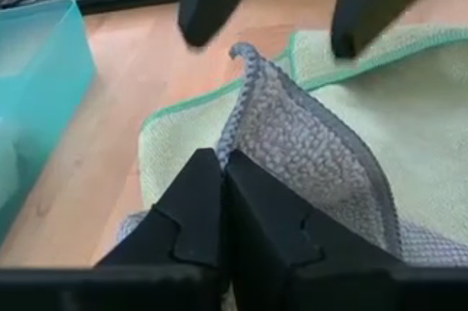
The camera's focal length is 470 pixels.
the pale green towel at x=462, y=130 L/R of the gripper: Right
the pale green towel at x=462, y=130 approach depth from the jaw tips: 12.1 cm
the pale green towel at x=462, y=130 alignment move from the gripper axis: Right: 13.5 cm, down: 4.4 cm
